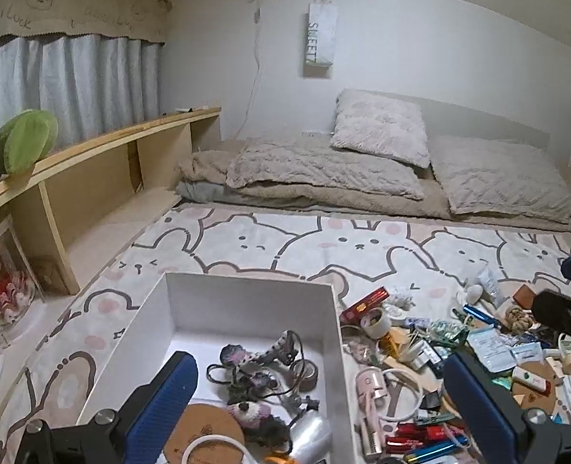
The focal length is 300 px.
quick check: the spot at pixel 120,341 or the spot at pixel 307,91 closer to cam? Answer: the spot at pixel 120,341
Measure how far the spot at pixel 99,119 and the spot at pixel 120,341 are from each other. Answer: 37.4 inches
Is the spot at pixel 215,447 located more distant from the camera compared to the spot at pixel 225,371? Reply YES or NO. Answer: NO
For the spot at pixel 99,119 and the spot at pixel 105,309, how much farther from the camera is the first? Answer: 15.3 inches
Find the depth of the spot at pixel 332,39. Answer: 40.0 inches
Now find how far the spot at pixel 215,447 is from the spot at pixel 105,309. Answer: 14.7 inches
